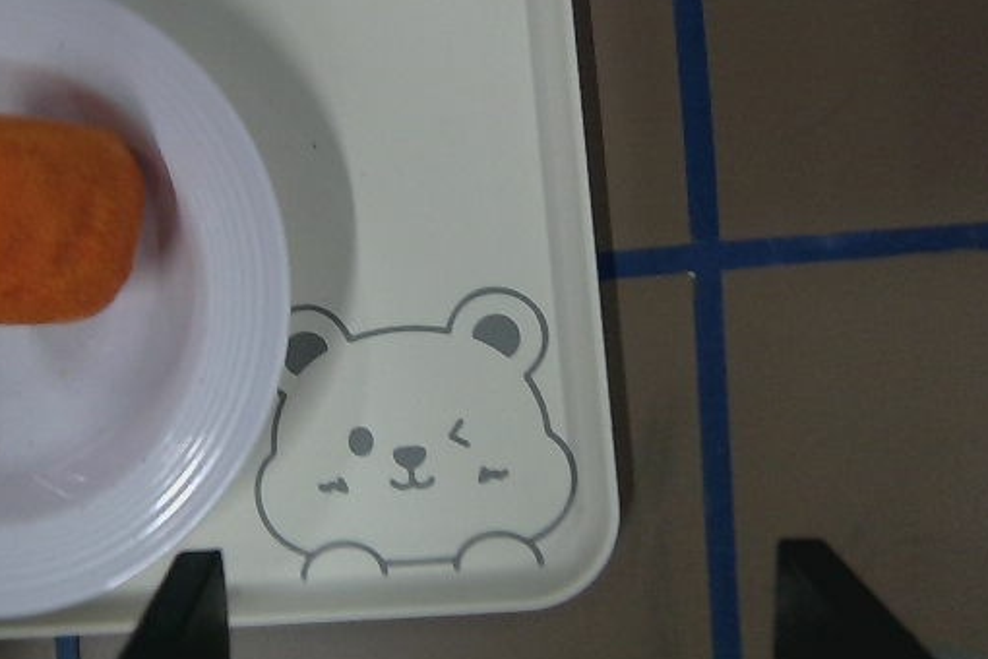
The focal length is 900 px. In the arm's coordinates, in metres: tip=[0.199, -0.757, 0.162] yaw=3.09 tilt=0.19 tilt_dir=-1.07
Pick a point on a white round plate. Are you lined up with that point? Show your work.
White round plate: at (0, 470)
Where the gripper would land: (510, 424)
Offset right in the picture ≈ -0.189 m
Offset up in the picture ≈ -0.017 m
Picture right, in the arm's axes = (cos(yaw), sin(yaw)) = (cos(3.09), sin(3.09)) = (-0.999, 0.052)
Picture up, in the arm's axes = (-sin(yaw), cos(yaw)) = (-0.052, -0.999)
Move = offset right × picture right + offset up × picture up = -0.189 × (-0.999, 0.052) + (-0.017) × (-0.052, -0.999) = (0.190, 0.007) m
Target = tip + move = (0.199, -0.757) + (0.190, 0.007) = (0.389, -0.750) m
Length of the move = √(0.190² + 0.007²) = 0.190 m
Lined up (within 0.02 m)? 0.190 ≥ 0.02, so no
